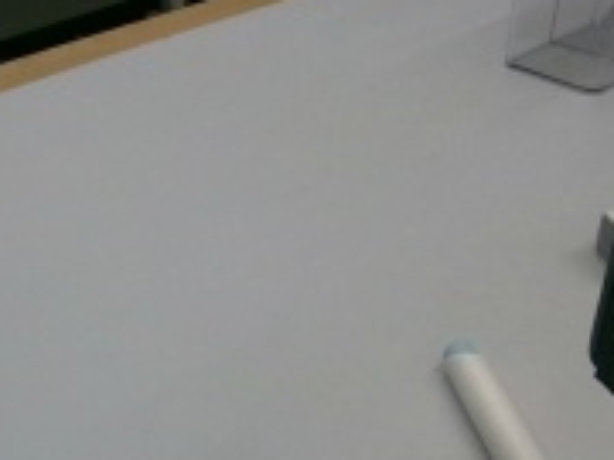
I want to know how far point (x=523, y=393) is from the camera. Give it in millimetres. 237
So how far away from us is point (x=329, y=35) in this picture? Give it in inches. 19.7
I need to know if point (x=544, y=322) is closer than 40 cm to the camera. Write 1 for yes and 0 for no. 1
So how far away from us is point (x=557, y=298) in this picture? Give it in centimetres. 27.5
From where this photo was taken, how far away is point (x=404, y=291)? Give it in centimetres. 28.1
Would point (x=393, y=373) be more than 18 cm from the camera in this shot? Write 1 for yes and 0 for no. 1
